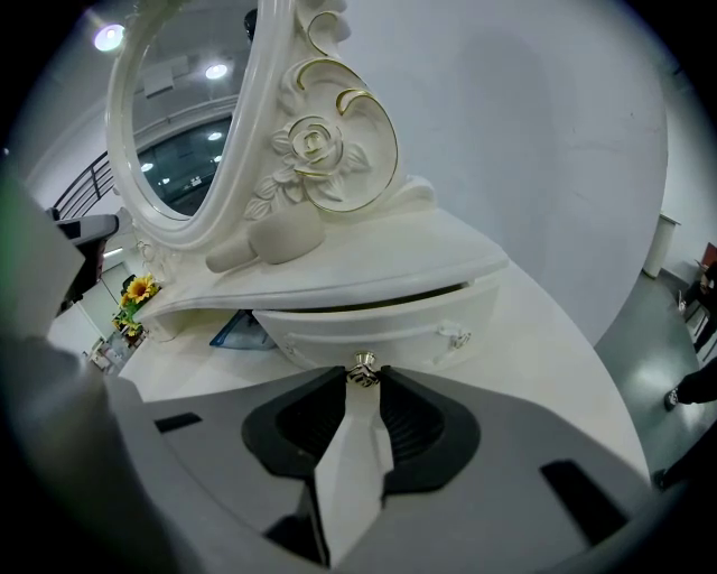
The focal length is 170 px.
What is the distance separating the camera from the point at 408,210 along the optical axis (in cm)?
18.3

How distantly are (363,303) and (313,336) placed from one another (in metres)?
0.050

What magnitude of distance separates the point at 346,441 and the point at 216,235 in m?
0.316

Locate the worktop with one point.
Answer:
(548, 381)

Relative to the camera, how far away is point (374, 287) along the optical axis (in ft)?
0.290

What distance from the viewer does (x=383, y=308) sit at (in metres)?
0.102

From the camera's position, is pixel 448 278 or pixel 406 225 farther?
pixel 406 225

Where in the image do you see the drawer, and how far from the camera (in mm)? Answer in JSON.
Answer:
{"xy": [385, 329], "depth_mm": 104}

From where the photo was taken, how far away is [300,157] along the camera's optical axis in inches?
5.73

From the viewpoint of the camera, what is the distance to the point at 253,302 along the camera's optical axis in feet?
0.368

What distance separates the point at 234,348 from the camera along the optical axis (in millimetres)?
198

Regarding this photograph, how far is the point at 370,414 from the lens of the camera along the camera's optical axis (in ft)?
0.366

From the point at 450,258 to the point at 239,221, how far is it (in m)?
0.273

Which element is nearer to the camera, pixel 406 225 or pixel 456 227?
pixel 456 227

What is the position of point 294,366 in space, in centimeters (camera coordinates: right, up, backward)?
(-7.2, -8.7, -16.5)

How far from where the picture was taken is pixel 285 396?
64mm

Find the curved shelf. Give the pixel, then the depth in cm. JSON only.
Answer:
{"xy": [369, 266], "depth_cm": 10.5}

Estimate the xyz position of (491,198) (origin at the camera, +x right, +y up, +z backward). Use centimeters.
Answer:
(25.9, 17.3, -26.9)

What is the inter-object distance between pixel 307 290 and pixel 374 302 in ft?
0.132

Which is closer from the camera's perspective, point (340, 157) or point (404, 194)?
point (340, 157)
